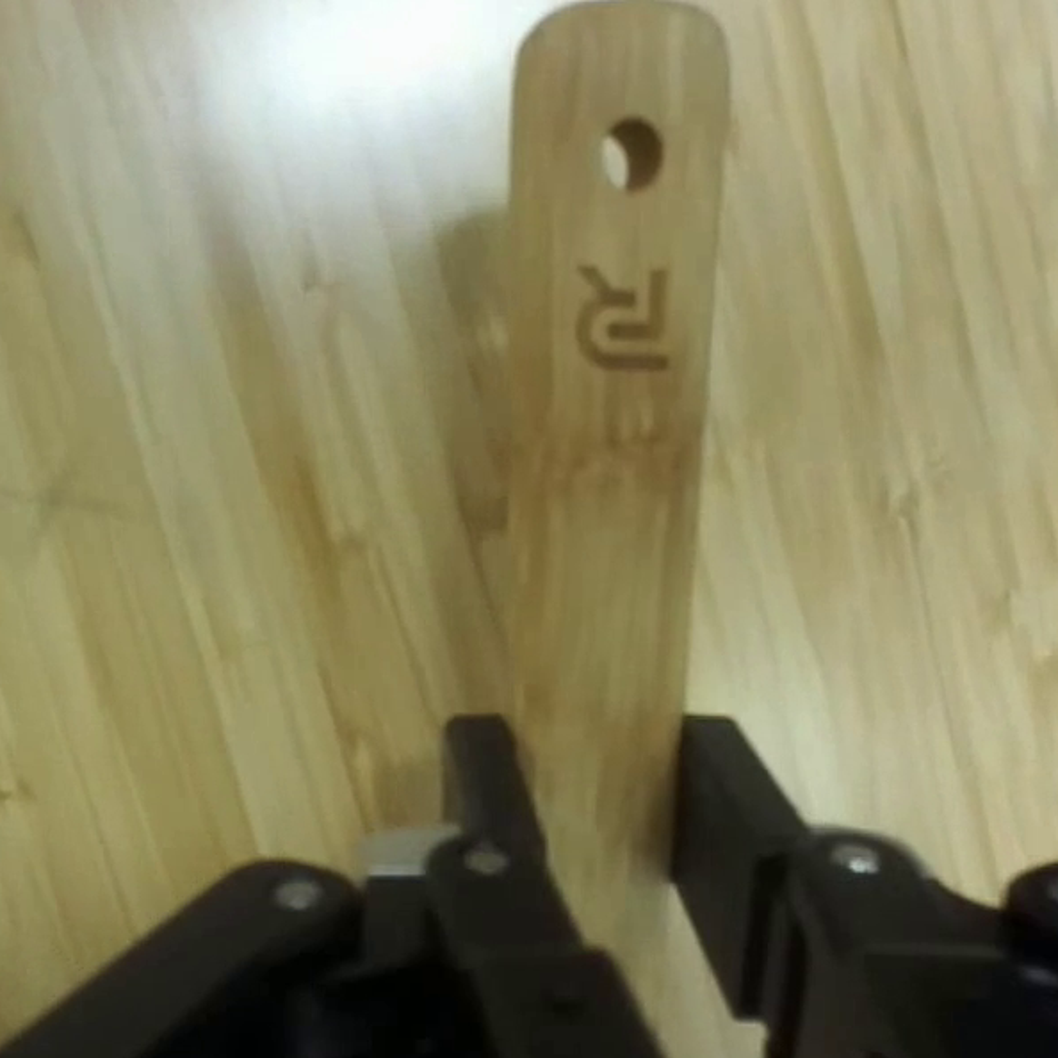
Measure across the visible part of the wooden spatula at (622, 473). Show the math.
Actual size ~ 2.1 cm
Edge pixels: (512, 468), (699, 478)
Size in the image = sqrt((699 - 512)**2 + (478 - 468)**2) = 187 px
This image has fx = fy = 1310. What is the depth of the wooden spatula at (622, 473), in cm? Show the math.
Distance from the camera = focal length * actual size / size in the image = 1310 * 2.1 / 187 = 14.7 cm
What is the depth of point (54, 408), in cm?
19.1
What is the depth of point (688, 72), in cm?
13.4
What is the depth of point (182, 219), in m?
0.190
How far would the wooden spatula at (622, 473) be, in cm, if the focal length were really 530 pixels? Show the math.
Distance from the camera = focal length * actual size / size in the image = 530 * 2.1 / 187 = 6.0 cm
